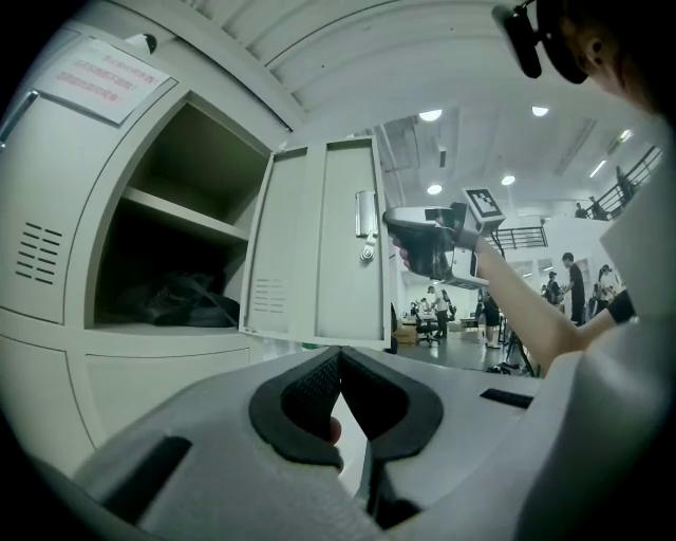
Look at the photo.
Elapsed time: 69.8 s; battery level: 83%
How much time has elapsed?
69.8 s
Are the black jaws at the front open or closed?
Closed, with the tips touching
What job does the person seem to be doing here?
Opening or closing a locker door
Distance of point [310, 370] from the lens in centimetres?
7.3 cm.
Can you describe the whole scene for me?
A fisheye view shows a pale metal locker with its door swung open, revealing a shelf and a dark item in the lower compartment. On the right, a person wearing dark headgear reaches toward the door with a handheld device that has a black-and-white marker on it. Behind them is a bright, high-ceilinged hall with several people standing around.
